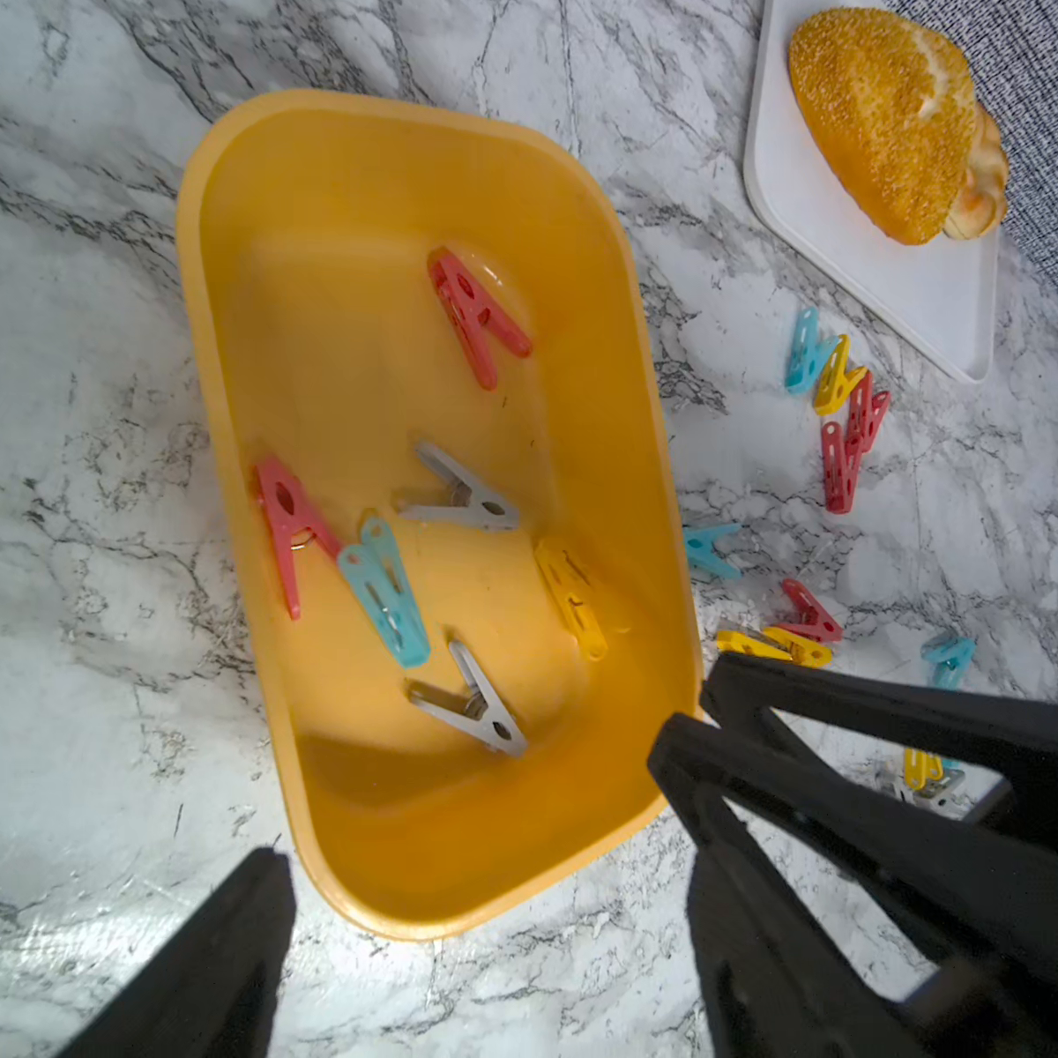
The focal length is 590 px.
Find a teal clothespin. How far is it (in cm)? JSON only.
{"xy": [371, 567], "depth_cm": 22.9}
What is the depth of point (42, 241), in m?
0.19
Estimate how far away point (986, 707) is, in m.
0.13
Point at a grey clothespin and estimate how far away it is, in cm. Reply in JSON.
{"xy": [477, 509], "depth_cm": 25.1}
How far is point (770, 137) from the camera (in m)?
0.37
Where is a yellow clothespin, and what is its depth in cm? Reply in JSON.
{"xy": [842, 380], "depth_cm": 38.1}
